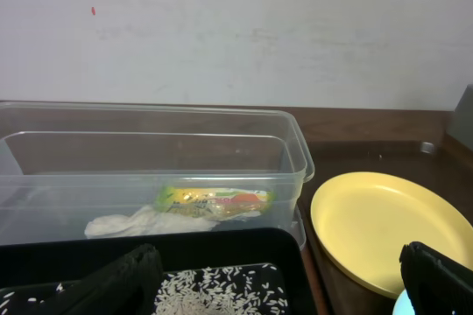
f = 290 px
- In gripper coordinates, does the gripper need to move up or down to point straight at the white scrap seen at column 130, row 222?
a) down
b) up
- a
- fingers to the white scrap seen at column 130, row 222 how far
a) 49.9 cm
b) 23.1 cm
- b
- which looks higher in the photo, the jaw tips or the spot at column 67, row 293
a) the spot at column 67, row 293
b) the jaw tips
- b
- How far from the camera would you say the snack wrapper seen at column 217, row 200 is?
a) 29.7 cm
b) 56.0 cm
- a
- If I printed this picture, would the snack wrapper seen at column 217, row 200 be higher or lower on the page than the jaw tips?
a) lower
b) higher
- b
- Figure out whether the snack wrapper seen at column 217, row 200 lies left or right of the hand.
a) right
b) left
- b
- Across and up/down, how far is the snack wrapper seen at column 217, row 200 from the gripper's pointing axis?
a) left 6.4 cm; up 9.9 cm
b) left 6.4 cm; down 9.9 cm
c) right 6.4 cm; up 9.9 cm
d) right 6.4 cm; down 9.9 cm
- b
